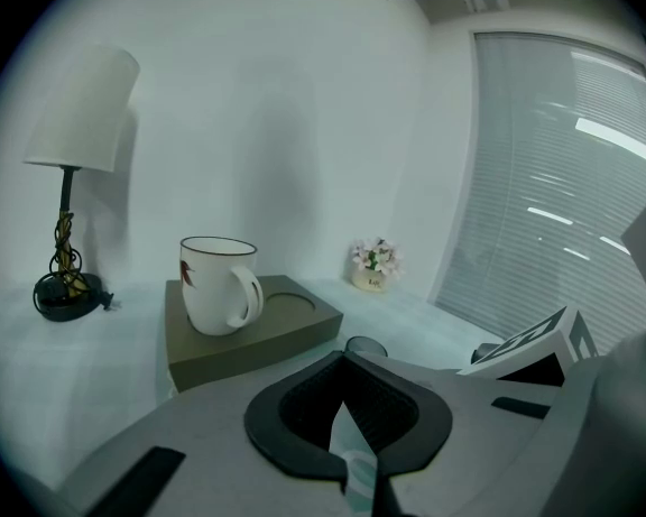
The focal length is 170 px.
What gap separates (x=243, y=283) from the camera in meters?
0.133

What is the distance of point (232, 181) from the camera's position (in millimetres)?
332

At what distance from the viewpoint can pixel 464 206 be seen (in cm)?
50.8

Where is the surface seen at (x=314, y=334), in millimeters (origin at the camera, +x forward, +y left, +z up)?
(230, 13, -110)

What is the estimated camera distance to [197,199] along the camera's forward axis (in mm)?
300

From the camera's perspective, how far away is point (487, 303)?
438 millimetres

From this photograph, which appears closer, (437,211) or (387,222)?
(437,211)

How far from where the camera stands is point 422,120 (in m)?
0.594

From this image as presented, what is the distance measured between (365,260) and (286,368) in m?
0.405

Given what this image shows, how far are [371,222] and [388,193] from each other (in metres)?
0.157

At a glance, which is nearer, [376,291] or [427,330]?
[427,330]

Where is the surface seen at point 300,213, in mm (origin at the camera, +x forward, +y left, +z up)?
(457, 63, 122)

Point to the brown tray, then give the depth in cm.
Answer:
(268,333), 18.1 cm

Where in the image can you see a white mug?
(215, 284)

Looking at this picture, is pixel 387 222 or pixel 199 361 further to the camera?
pixel 387 222

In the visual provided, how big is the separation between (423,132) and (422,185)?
0.878ft

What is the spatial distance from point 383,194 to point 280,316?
0.619 m

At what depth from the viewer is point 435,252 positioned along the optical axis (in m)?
0.585

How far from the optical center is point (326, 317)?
0.804ft

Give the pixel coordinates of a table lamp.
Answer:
(70, 173)
